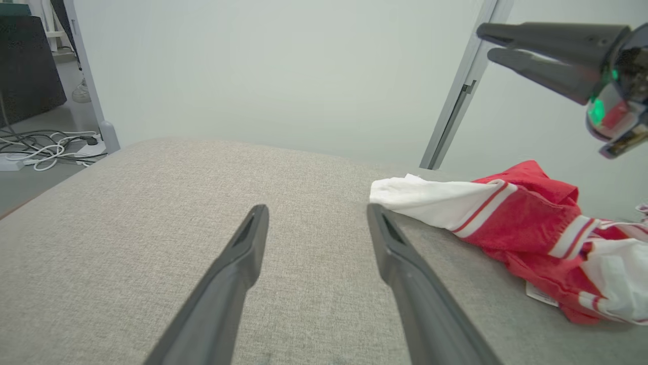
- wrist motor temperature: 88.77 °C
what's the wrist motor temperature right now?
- the wrist motor is reading 88.77 °C.
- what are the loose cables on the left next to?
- they're lying next to a dark, boxy object, over past the edge of the white panel.
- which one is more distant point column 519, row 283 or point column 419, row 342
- Seen from the camera, of point column 519, row 283 and point column 419, row 342 the further one is point column 519, row 283.
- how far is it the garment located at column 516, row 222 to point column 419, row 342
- The real-world distance between the garment located at column 516, row 222 and point column 419, row 342 is approximately 9.4 in.
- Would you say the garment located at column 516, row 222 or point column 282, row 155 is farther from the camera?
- Of the garment located at column 516, row 222 and point column 282, row 155, the more distant from the viewpoint is point column 282, row 155.
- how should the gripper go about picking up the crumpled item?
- pinch a raised fold gently, close the fingers fully and lift slowly so it doesn't slip out.
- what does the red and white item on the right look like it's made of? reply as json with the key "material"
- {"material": "fabric"}
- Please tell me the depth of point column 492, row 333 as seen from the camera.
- The distance from the camera to point column 492, row 333 comes out to 7.6 in.
